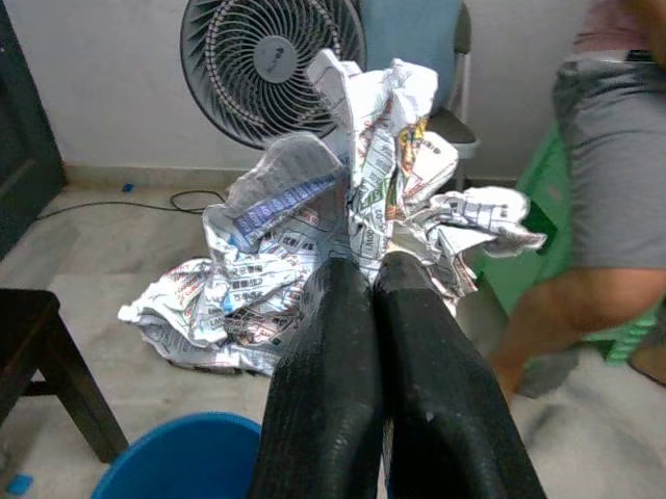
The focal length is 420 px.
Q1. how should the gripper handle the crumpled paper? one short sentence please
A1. grip it gently and lift slowly so it doesn't tear.

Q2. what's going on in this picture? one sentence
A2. a black two-fingered gripper is reaching toward crumpled newspaper in a room with a fan, a blue tub, a dark stool and a person in grey shorts standing on the right.

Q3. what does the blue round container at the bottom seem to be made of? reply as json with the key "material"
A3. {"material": "plastic"}

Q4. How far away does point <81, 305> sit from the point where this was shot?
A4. about 101.2 centimeters

